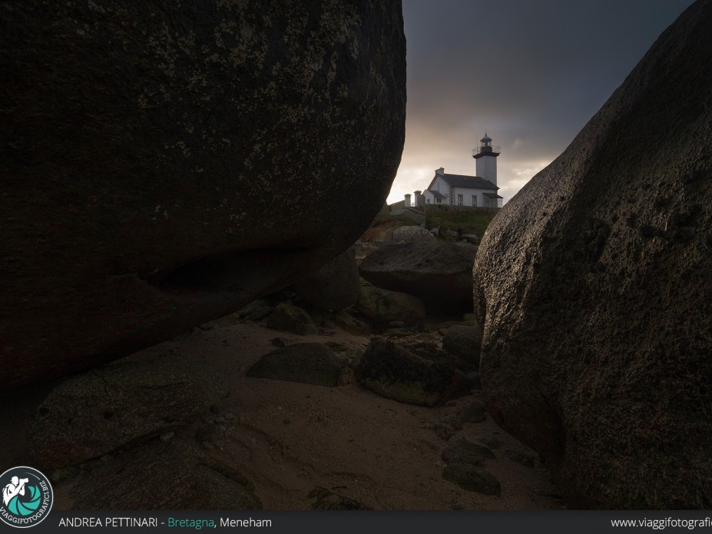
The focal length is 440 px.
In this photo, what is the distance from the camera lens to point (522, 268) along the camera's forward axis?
2.17 metres

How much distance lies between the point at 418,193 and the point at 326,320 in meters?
18.0

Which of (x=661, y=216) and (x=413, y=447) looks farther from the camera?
(x=413, y=447)

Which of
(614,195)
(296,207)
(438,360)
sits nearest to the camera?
(614,195)

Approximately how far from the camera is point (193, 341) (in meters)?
3.93

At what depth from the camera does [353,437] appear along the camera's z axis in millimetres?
2544

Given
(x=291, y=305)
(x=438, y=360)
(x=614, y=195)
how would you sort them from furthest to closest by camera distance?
1. (x=291, y=305)
2. (x=438, y=360)
3. (x=614, y=195)

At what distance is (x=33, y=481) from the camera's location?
1.80 metres

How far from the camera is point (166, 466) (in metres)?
1.89

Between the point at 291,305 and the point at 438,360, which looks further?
the point at 291,305

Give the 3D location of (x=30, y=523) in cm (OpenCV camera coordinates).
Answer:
(-121, 96, 165)

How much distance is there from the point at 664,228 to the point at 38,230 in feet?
7.41

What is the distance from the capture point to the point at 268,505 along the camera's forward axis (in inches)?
75.8

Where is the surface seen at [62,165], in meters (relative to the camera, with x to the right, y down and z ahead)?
(-1.02, -0.35, 1.53)

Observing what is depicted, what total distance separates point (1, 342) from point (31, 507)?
67 cm

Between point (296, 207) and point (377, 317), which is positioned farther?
point (377, 317)

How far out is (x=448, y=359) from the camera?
3.72m

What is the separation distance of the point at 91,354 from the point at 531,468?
233 centimetres

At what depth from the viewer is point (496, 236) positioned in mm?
2689

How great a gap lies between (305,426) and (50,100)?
204 cm

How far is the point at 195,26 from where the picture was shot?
156 cm

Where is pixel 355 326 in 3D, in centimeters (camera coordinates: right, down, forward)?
(-1, 74, 547)

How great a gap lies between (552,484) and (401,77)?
2.42m
